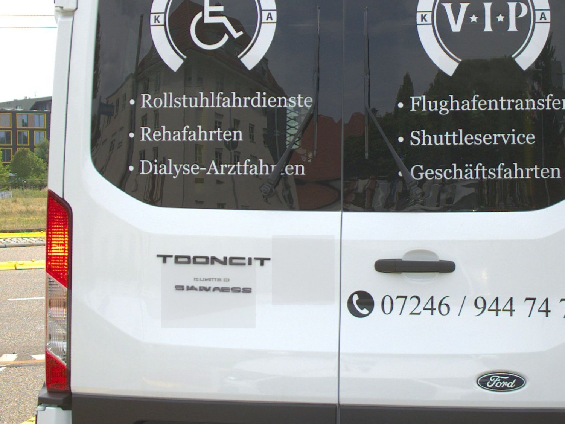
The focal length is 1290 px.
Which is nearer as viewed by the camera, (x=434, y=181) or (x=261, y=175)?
(x=434, y=181)

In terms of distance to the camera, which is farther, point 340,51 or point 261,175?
point 261,175

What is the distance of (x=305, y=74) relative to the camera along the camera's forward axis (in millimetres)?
3826

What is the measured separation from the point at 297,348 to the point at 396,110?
2.50 feet

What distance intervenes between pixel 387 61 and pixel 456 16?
258 mm

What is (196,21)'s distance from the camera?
3950 mm

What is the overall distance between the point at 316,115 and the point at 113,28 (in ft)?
2.45

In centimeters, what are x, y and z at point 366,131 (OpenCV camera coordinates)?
(25, -24, 380)

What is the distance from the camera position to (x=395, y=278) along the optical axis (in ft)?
12.4

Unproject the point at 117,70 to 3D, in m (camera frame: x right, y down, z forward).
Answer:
(-0.51, -0.43, 3.96)

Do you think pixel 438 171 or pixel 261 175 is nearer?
pixel 438 171

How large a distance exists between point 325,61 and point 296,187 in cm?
38

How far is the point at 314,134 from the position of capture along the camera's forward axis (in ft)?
12.5

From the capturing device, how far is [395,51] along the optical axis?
386 cm

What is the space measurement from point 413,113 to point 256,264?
665 millimetres

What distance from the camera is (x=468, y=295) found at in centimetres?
376

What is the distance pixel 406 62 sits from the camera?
386cm

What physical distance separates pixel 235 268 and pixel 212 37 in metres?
0.70

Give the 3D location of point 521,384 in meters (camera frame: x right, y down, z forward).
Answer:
(0.70, 0.50, 3.77)

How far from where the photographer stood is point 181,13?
3977mm

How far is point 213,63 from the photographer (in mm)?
3934
